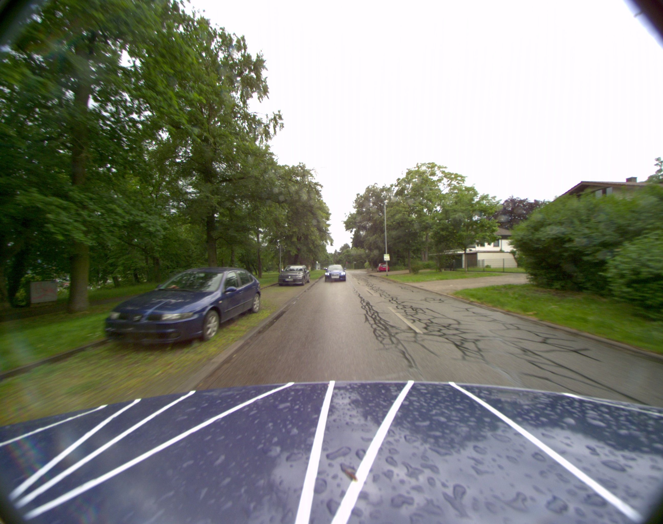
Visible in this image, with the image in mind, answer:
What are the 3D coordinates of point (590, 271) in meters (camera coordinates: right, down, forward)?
(9.02, 0.24, 8.16)

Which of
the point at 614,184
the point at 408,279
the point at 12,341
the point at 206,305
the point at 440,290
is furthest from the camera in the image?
the point at 614,184

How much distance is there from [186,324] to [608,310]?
10853 millimetres

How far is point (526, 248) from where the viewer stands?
10.1 meters

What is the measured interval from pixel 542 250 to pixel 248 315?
1131 cm

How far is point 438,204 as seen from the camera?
23590 mm

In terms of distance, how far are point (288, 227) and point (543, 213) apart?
2554 cm

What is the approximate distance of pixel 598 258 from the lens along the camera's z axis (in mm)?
6806

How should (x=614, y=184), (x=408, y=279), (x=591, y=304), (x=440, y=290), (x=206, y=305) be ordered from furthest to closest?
1. (x=614, y=184)
2. (x=408, y=279)
3. (x=440, y=290)
4. (x=591, y=304)
5. (x=206, y=305)

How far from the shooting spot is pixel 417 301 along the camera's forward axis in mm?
10181

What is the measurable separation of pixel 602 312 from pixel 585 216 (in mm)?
3387

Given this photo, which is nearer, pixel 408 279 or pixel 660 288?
pixel 660 288

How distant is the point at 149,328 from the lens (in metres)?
3.94

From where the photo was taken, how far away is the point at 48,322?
29.2 feet

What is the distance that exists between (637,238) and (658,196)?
2662 millimetres

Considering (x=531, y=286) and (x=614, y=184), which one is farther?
(x=614, y=184)

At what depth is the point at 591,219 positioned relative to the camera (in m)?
7.78

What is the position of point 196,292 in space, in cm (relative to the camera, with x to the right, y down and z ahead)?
(-369, 74, 629)

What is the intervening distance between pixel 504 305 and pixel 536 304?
0.99m

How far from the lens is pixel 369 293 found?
1243cm

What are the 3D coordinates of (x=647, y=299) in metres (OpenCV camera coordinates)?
(7.01, 0.78, 5.19)

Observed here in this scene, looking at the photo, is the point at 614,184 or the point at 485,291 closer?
the point at 485,291

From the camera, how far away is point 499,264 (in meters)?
33.0
